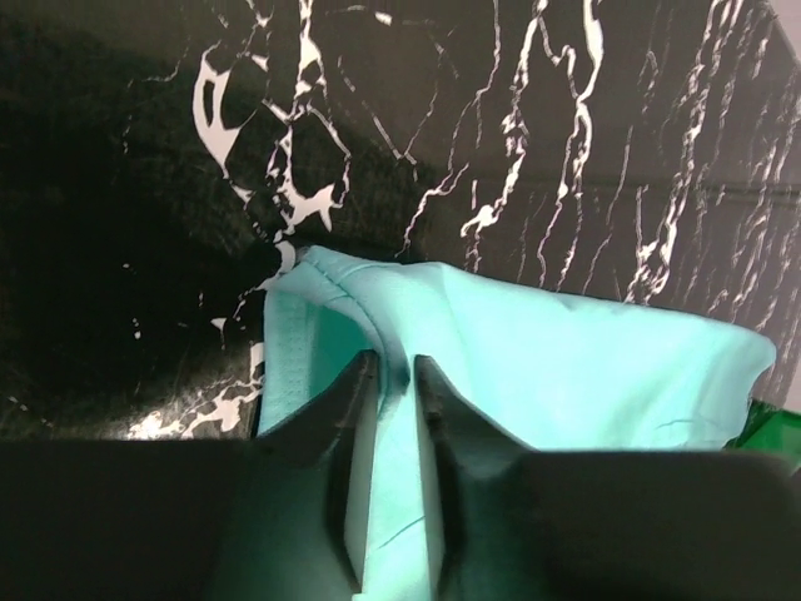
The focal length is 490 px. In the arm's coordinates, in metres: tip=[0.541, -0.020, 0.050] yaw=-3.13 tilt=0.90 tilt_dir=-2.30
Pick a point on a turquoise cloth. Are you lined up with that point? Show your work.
Turquoise cloth: pixel (573, 372)
Where the gripper would land, going straight down: (390, 365)
Offset right in the picture ≈ 0.159 m
Offset up in the picture ≈ -0.052 m
Picture right, in the arm's axes = (cos(yaw), sin(yaw)) = (cos(-3.13), sin(-3.13)) = (-1.000, -0.012)
Picture up, in the arm's axes = (-sin(yaw), cos(yaw)) = (0.012, -1.000)
Move = offset right · picture right + offset up · picture up = 0.159 · (-1.000, -0.012) + (-0.052) · (0.012, -1.000) = (-0.160, 0.050) m
Goal = tip + move = (0.541, -0.020) + (-0.160, 0.050) = (0.381, 0.030) m
Length of the move = √((-0.160)² + 0.050²) = 0.168 m
Lined up (within 0.02 m)? 0.168 ≥ 0.02, so no
